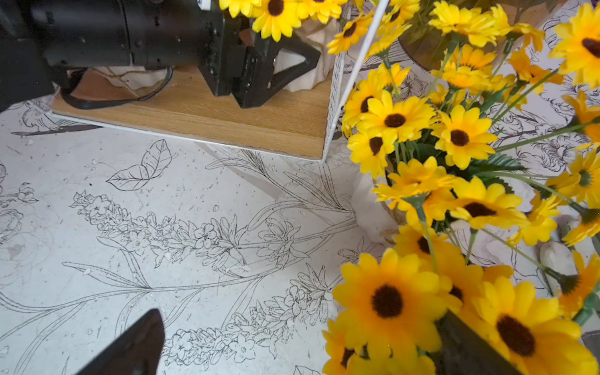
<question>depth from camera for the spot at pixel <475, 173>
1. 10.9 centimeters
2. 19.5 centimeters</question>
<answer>2</answer>
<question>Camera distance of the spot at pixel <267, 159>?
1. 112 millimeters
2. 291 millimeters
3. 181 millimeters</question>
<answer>2</answer>
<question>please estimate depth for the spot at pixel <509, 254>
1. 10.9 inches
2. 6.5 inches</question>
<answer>1</answer>
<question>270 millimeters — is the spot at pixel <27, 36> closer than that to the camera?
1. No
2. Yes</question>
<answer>2</answer>
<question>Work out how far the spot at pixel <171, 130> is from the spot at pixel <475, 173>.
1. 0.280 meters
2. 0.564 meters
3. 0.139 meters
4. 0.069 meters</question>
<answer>1</answer>
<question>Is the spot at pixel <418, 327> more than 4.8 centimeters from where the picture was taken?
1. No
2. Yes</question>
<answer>2</answer>
